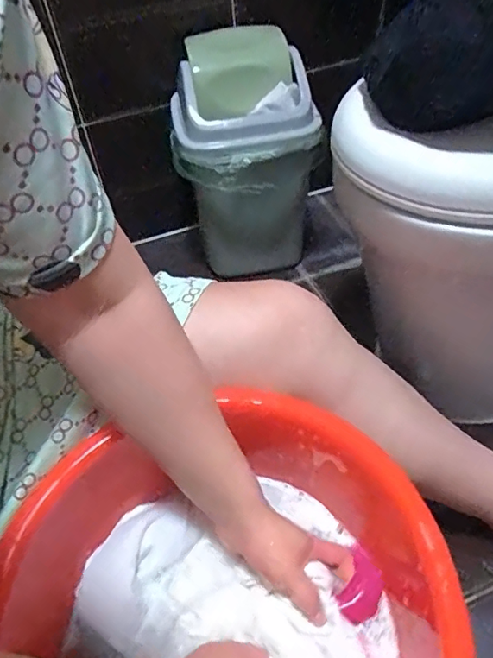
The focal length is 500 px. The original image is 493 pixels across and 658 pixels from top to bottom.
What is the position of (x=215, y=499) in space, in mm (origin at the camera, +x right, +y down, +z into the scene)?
(-26, 142, 415)

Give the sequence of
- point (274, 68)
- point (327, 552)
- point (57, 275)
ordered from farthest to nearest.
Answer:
point (274, 68)
point (327, 552)
point (57, 275)

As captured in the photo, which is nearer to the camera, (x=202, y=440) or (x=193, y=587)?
(x=202, y=440)

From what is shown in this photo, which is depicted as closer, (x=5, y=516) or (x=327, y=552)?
(x=5, y=516)

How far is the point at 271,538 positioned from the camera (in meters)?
0.431

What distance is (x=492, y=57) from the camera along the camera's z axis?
0.896m

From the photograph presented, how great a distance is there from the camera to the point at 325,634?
43.6 cm

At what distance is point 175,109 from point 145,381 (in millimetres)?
648

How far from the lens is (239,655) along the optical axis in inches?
16.28

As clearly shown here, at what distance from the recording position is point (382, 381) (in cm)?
53.0

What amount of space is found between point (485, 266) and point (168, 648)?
45.6 centimetres

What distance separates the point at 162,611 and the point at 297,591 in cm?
12.7

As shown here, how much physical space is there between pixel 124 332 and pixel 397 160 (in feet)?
0.976

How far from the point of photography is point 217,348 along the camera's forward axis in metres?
0.482

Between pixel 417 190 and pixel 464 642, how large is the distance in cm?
35.6

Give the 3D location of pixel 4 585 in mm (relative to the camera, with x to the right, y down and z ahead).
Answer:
(-179, 189, 364)

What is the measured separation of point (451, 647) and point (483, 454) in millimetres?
300

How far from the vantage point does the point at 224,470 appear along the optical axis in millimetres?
409

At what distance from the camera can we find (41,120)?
272 mm

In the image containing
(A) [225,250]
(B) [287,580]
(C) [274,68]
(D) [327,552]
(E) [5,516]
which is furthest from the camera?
(A) [225,250]

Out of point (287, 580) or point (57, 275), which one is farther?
point (287, 580)

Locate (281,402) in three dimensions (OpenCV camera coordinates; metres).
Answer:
(0.031, 0.068, 0.459)

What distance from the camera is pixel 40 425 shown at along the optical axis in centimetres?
46.2
